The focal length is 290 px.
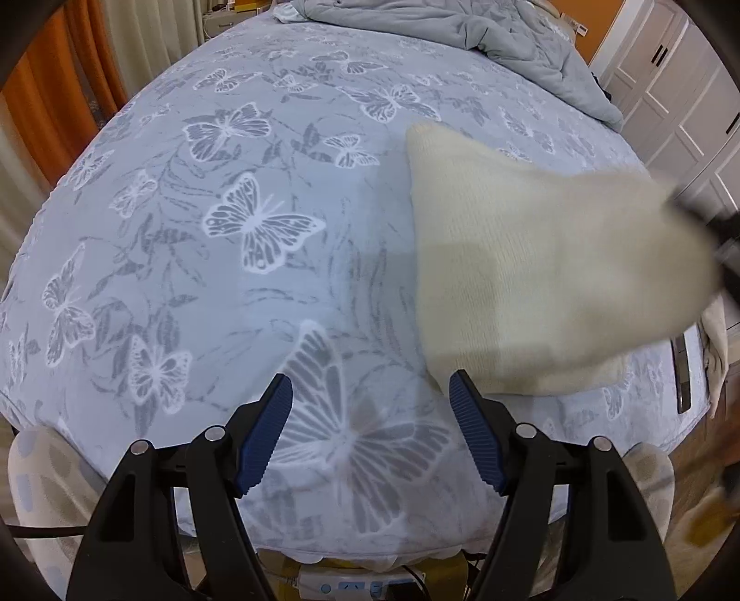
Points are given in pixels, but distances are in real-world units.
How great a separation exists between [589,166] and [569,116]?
1.139 feet

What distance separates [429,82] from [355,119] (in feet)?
0.85

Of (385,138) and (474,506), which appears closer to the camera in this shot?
(474,506)

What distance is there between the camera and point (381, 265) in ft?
0.80

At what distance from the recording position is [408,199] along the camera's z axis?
11.04 inches

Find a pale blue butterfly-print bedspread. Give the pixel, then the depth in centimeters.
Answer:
(231, 230), 23.4 centimeters

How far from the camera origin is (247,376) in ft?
0.62

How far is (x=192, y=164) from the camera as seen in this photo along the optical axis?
0.850ft

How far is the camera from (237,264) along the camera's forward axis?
223 millimetres

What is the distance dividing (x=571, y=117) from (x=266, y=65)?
2.891 feet

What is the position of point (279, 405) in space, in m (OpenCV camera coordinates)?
(-0.034, 0.040, 0.099)

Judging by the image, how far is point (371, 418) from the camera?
0.631 feet

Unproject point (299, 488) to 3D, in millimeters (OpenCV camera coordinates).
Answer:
(-49, 132, 164)

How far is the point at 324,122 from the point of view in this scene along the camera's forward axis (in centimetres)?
31.9

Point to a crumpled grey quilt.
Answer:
(486, 36)

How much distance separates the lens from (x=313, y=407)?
0.622ft

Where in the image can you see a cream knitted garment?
(531, 268)

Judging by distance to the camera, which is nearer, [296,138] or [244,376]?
[244,376]

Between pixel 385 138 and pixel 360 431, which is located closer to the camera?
pixel 360 431

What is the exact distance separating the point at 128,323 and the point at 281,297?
5.83 inches
